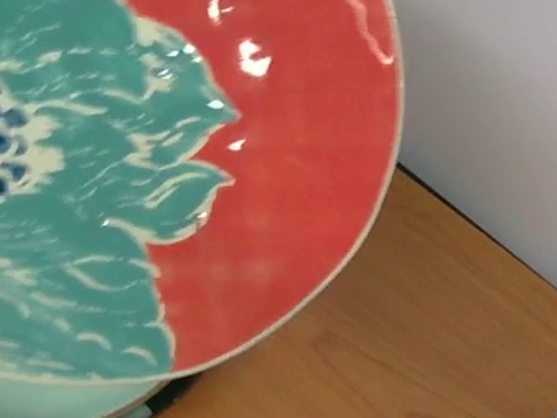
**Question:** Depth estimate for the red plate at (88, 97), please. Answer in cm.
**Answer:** It's about 22.9 cm away.

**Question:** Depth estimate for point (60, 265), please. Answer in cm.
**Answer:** It's about 21.8 cm away.

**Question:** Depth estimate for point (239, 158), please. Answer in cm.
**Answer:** It's about 24.6 cm away.

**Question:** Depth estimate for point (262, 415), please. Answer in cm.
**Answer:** It's about 44.3 cm away.

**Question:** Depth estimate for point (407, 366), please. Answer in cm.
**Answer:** It's about 48.3 cm away.

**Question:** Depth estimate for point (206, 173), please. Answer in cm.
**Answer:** It's about 24.2 cm away.

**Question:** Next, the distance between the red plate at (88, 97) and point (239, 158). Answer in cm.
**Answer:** I get 5.5 cm.

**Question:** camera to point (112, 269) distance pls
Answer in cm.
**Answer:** Looks like 22.4 cm.

